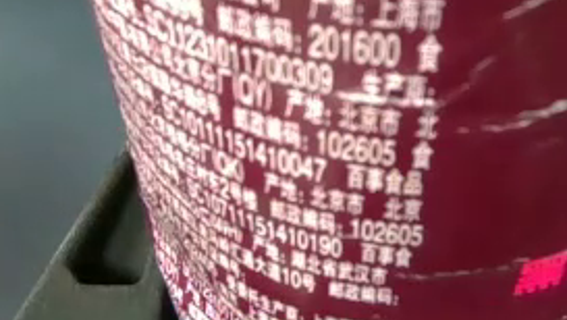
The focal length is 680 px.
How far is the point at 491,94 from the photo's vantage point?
4.8 cm

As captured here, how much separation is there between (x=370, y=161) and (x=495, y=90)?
11mm

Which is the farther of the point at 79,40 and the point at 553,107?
the point at 79,40

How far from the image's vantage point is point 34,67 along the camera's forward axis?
0.928 ft

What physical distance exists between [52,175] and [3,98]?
4.8 cm

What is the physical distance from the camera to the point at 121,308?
0.084 m

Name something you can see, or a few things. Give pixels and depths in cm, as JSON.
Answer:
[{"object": "can", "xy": [445, 40], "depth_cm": 4.6}]

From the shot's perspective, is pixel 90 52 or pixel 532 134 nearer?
pixel 532 134

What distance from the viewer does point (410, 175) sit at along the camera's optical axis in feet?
0.175

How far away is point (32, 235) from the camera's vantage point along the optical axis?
0.232m

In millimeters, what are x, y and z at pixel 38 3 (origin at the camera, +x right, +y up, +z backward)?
(-112, 73, -312)

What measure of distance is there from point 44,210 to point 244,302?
0.185m

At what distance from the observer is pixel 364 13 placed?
45 millimetres

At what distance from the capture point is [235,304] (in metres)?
0.071

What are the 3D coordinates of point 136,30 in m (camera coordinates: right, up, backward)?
(-0.012, 0.011, -0.056)

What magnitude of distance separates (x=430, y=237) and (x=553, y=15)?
0.86 inches

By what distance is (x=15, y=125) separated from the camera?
0.261 meters

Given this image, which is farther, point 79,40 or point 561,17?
point 79,40
